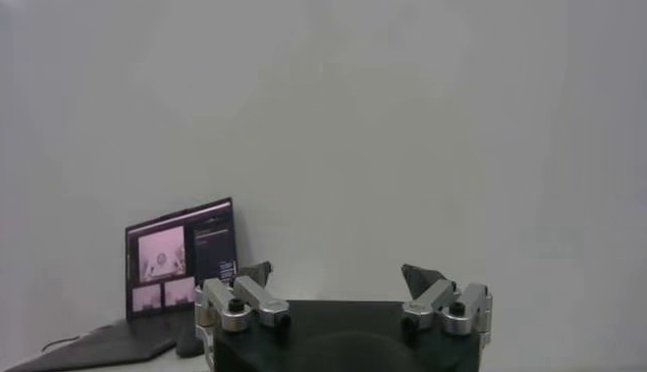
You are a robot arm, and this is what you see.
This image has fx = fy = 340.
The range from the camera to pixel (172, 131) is 38 in.
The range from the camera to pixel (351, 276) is 29 in.
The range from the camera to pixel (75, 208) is 43 in.
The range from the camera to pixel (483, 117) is 26 in.
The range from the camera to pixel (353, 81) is 31 in.
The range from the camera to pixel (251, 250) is 33 in.
